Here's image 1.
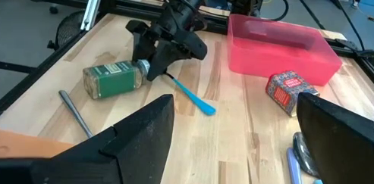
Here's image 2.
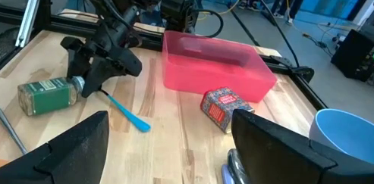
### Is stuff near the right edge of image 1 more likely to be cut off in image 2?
no

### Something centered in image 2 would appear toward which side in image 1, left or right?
right

